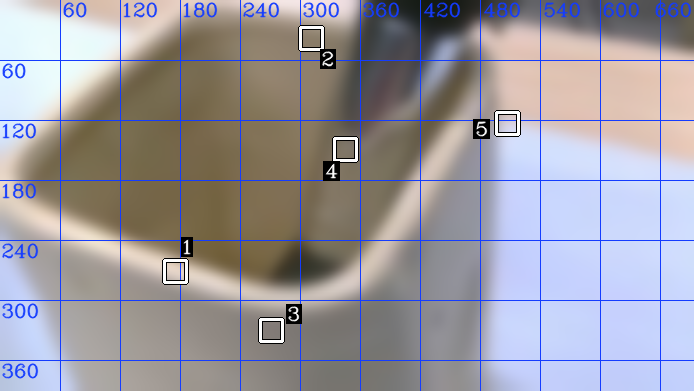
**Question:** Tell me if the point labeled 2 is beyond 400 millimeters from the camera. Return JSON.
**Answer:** {"result": false}

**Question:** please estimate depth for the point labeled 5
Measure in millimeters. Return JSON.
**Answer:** {"result_mm": 314}

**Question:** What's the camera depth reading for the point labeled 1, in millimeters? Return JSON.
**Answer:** {"result_mm": 124}

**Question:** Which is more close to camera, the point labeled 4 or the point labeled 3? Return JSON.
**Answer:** {"result": "point labeled 3"}

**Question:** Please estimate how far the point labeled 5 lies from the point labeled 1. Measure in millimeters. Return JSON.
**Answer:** {"result_mm": 213}

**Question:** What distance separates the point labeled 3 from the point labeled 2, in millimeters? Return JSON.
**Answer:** {"result_mm": 80}

